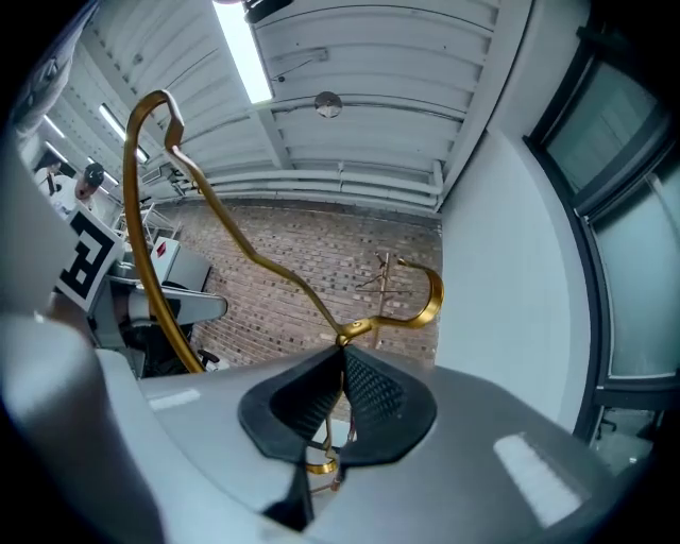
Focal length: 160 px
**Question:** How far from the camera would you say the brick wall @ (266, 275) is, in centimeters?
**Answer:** 158.0 centimeters

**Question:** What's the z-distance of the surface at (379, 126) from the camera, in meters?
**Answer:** 1.168 meters

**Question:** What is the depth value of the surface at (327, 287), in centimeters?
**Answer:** 149.1 centimeters

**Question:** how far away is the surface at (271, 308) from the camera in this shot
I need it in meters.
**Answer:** 1.460 meters

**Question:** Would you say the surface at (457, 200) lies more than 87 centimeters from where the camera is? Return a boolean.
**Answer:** true

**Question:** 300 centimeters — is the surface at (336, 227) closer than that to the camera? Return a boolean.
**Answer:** true

